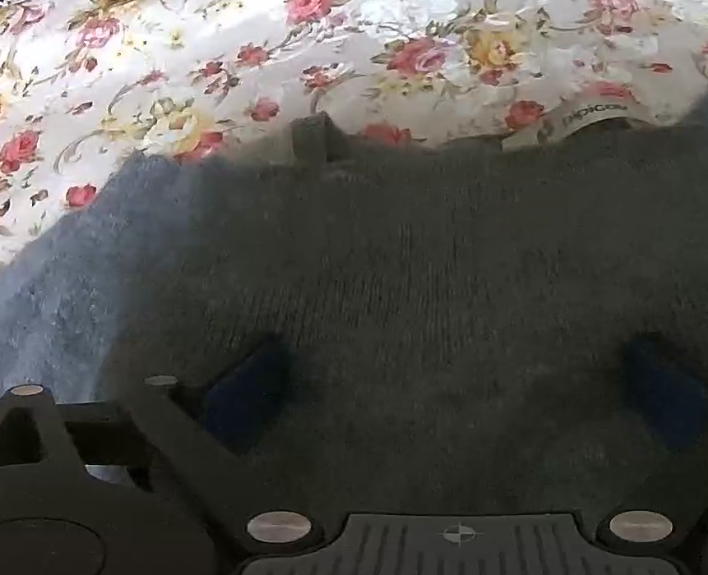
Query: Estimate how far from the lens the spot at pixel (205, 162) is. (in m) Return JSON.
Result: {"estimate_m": 0.181}
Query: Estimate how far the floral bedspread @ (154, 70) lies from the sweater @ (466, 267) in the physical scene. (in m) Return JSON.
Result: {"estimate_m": 0.176}
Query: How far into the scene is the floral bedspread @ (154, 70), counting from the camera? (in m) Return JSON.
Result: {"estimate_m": 0.243}
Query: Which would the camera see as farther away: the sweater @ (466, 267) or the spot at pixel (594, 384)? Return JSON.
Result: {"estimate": "sweater @ (466, 267)"}
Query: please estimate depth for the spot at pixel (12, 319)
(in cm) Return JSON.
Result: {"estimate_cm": 15.5}
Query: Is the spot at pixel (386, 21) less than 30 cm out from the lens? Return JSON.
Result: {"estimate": true}
